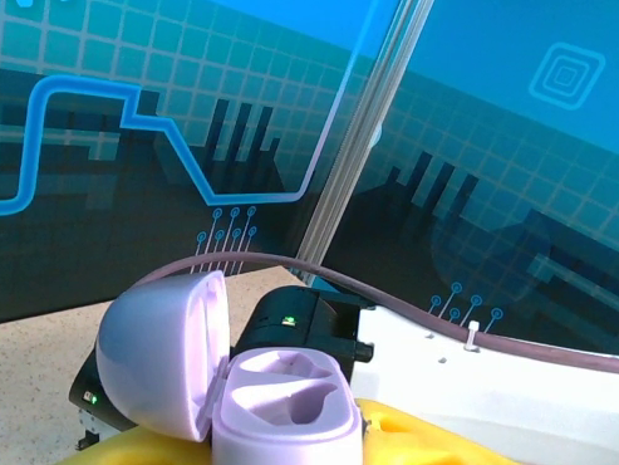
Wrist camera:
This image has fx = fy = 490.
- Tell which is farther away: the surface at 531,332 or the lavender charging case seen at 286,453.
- The surface at 531,332.
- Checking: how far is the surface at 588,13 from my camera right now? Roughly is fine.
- 67 centimetres.
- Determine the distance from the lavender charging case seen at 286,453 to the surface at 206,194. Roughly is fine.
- 66 centimetres.
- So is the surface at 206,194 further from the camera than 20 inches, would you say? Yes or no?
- Yes.
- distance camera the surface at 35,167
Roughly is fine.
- 49 centimetres.
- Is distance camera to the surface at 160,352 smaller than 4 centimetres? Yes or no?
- No.
